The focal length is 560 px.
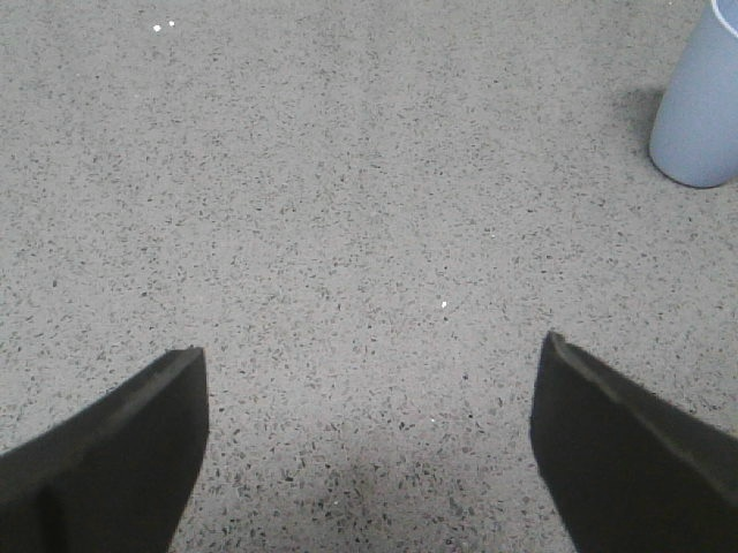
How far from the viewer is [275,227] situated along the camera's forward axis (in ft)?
1.09

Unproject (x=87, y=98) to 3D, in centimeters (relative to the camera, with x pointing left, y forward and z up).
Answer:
(19.2, 38.6, 10.3)

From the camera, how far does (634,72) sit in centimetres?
42.3

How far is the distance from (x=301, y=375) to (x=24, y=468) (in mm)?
219

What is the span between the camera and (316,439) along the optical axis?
0.869 feet

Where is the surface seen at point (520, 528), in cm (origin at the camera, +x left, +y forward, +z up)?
(-6.5, 24.7, -12.0)

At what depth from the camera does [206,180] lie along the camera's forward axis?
35.0 cm

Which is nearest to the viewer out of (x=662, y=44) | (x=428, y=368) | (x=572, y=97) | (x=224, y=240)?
(x=428, y=368)

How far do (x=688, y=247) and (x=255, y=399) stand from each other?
0.26 metres

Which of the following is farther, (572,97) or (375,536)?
(572,97)

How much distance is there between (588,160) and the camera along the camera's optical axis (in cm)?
37.1

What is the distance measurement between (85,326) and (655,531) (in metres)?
0.28

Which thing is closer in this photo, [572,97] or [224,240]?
[224,240]

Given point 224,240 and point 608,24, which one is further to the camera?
point 608,24

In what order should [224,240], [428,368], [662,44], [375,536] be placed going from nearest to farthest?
1. [375,536]
2. [428,368]
3. [224,240]
4. [662,44]

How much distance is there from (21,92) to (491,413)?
0.37 meters

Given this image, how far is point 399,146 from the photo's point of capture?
1.220 feet

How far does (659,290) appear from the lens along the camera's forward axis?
0.32 meters

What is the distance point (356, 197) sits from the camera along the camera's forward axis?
34.6 centimetres

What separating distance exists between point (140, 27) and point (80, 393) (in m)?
0.29

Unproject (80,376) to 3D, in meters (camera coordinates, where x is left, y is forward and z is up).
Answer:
(0.141, 0.278, -0.061)

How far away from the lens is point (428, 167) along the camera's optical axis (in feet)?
1.19

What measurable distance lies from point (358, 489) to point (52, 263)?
20.5 centimetres
